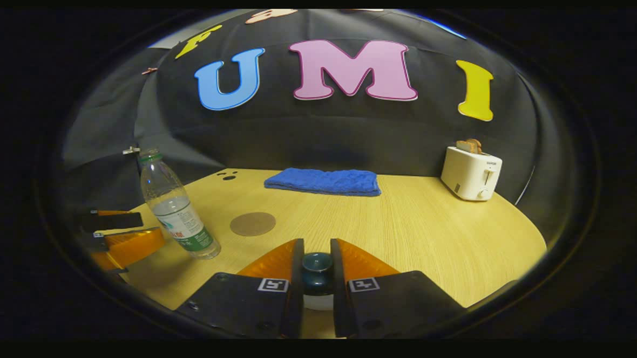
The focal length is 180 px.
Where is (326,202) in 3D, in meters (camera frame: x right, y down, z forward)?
(0.022, 0.069, 0.441)

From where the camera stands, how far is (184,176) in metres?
0.681

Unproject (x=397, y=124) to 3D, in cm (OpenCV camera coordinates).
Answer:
(25.5, -20.1, 49.3)

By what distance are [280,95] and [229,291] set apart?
1.962ft

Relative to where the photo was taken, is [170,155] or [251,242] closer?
[251,242]

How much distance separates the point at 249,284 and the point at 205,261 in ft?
0.799

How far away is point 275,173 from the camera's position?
655 mm

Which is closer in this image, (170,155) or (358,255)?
(358,255)

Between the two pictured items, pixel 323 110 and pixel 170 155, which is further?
pixel 170 155

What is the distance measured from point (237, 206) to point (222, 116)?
1.426 feet

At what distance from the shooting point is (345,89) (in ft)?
1.527

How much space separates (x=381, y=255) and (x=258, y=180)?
19.37 inches

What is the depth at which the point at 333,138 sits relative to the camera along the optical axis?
565 millimetres

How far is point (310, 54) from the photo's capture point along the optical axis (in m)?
0.427

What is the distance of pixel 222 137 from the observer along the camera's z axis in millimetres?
628

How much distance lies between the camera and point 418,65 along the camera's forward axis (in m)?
0.365

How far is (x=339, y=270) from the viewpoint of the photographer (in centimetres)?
8.9

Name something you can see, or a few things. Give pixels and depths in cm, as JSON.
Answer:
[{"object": "round coaster", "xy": [252, 224], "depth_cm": 34.0}, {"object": "bottle", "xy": [177, 210], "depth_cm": 17.1}, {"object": "teacup lid", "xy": [316, 268], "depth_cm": 10.4}]
